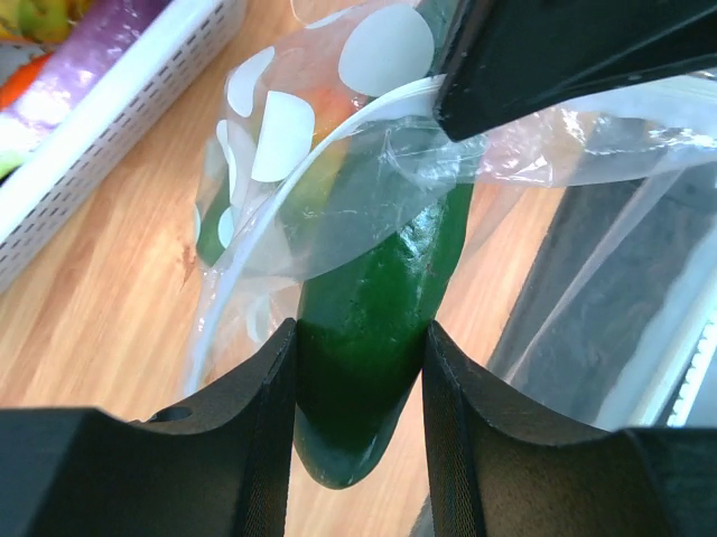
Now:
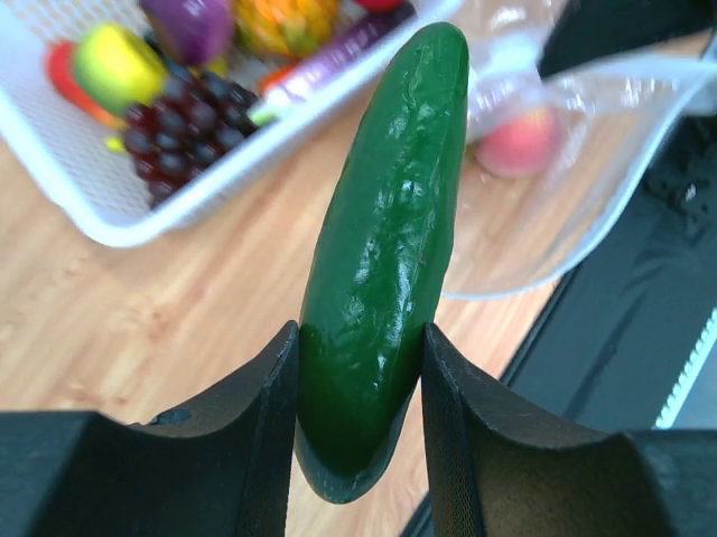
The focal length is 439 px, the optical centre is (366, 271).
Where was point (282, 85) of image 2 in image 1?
[12, 109]
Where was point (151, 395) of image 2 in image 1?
out of view
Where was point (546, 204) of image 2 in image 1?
[480, 211]
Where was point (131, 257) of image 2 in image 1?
out of view
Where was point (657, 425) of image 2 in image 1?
on the gripper
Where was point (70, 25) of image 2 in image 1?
out of view
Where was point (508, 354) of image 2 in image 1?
hidden
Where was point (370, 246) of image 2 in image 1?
moved
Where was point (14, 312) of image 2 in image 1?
out of view
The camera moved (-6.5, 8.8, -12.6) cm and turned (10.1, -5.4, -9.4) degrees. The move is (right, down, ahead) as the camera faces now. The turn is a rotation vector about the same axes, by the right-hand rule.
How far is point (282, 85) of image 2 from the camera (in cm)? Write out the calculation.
Match in image 1: (12, 109)
Lens distortion: small
Corrected for the turn = (12, 109) rotated by (-10.1, 5.4, 9.4) degrees = (113, 154)
Disparity in x = 113 − 282 = -169 px
Pixels from centre = 113 − 366 = -253 px
Depth = (focal length × move right − pixels from centre × move ahead) ÷ disparity = (439 × (-6.5) − (-253) × (-12.6)) ÷ (-169) = (-2853.5 − 3187.8) ÷ (-169) = -6041.3 ÷ (-169) = 35.7 cm
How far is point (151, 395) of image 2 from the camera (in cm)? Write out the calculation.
Match in image 1: out of view, so can't triangulate
Depth ≈ 37.7 cm
